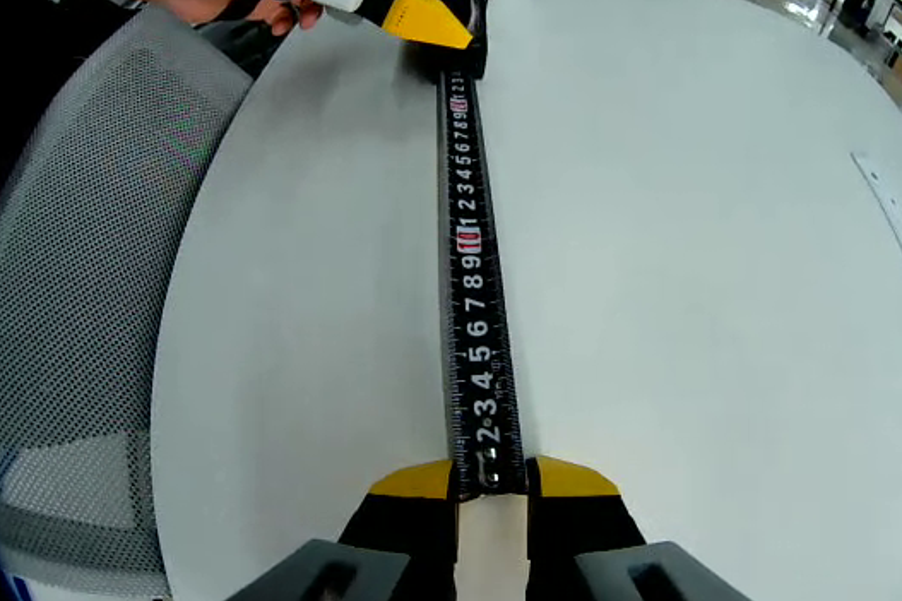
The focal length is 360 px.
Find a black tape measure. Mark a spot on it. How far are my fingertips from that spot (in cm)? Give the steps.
Where the fingertips would meet: pixel (504, 446), depth ≈ 12.5 cm
Black tape measure: pixel (485, 430), depth ≈ 10.6 cm
Forward = object depth - fingertip depth = 10.6 - 12.5 = -1.9 cm
Right of the fingertips ≈ -0.7 cm
Down from the fingertips ≈ -1.5 cm
Total distance = √(forward² + right² + down²) = √((-1.9)² + (-0.7)² + (-1.5)²) = 2.5 cm
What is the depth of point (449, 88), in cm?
19.9
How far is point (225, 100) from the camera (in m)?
0.25
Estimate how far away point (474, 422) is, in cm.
10.7
